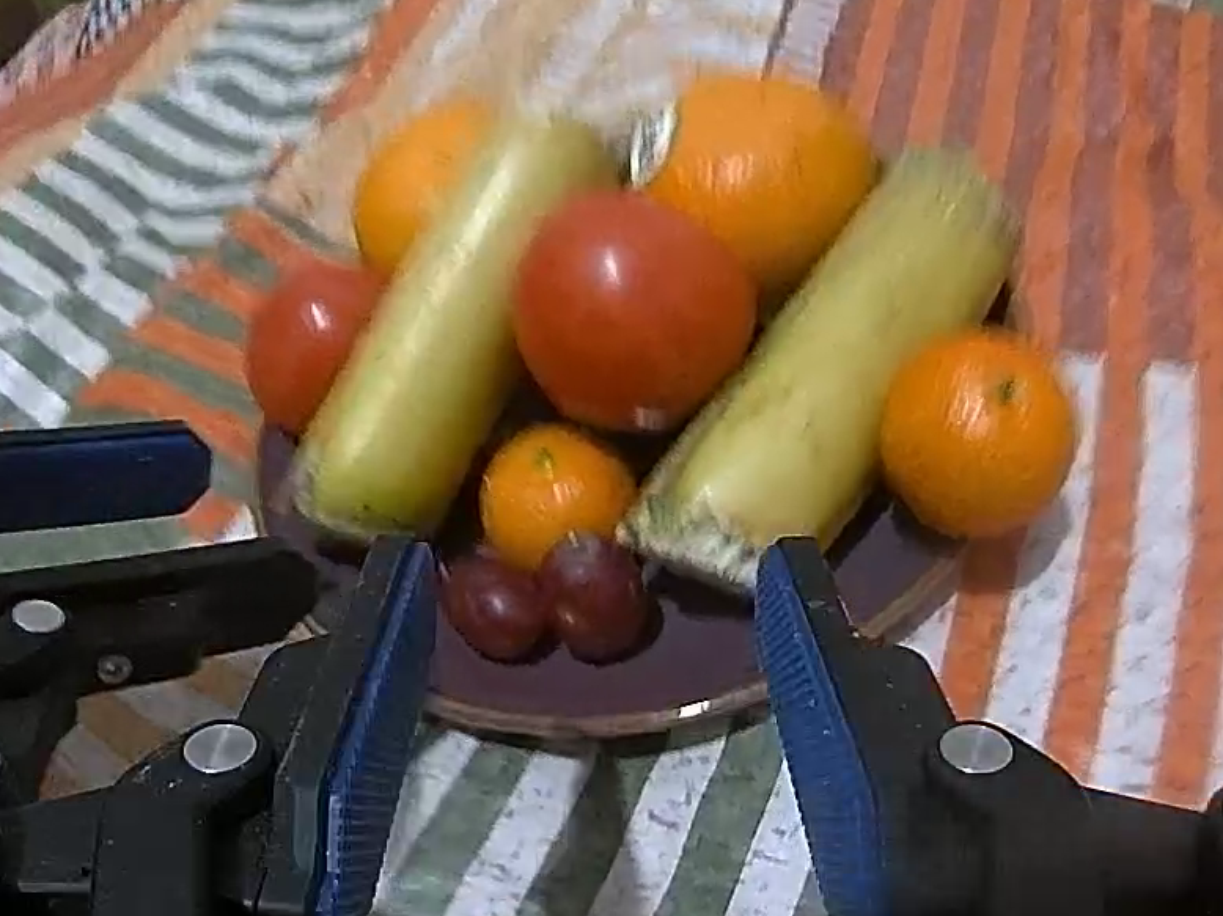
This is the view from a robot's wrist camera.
range to the small orange near [978, 428] - 0.157 m
object width the small dark red fruit near [594, 583] - 0.019 m
lens-to-dark plate distance - 0.174 m
